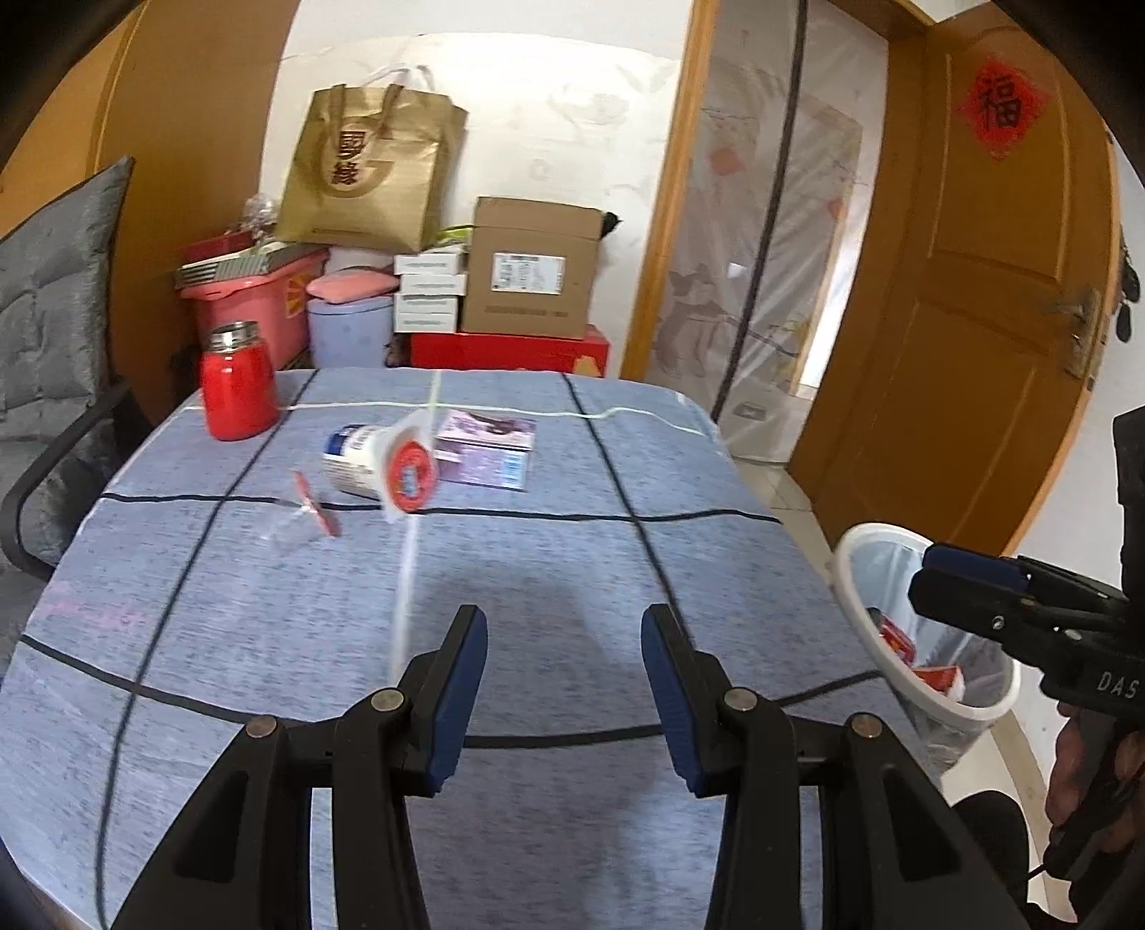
distance the red can @ (236, 373) and the bin @ (876, 560)
Answer in m. Round it. 0.65 metres
Does a 0.051 metres opening suffice to grasp the small purple carton across its width? (yes/no) no
How do the small purple carton and the bin @ (876, 560) compare, which is closer to the camera? the small purple carton
